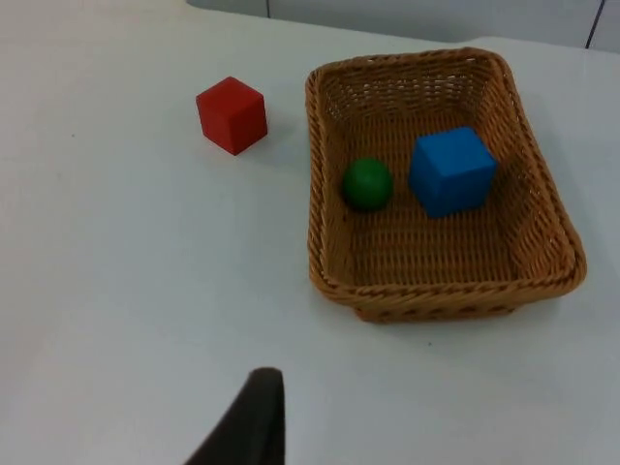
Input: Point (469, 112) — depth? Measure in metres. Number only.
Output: 0.593
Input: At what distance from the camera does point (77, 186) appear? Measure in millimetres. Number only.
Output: 566
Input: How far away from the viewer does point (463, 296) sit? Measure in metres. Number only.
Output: 0.390
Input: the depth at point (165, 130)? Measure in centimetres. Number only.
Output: 61.8
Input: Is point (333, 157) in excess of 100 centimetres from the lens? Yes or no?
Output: no
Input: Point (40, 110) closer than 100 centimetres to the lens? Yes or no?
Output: yes
